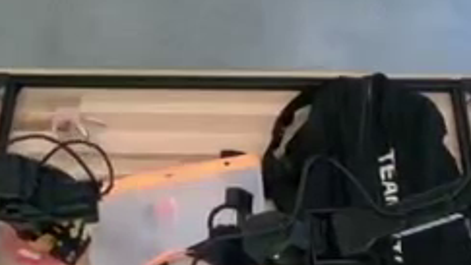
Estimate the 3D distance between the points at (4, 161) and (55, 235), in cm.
19.8
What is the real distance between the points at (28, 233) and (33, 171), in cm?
13.2
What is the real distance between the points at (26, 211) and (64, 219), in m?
0.07
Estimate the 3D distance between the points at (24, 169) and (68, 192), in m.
0.07
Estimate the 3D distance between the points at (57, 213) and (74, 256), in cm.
11.3
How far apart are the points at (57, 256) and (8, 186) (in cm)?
19.9
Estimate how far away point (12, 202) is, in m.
0.78
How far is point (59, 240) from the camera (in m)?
0.95
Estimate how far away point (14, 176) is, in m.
0.78
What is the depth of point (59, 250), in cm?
94.1
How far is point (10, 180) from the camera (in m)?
0.78
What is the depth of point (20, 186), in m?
0.78
